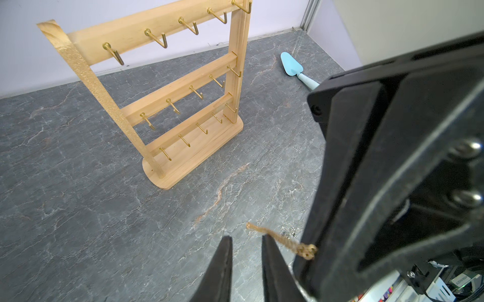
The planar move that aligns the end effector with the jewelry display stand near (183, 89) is 9.2 centimetres to the left and 4.6 centimetres up.
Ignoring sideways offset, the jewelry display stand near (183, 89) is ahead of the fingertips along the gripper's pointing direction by 20.6 centimetres.
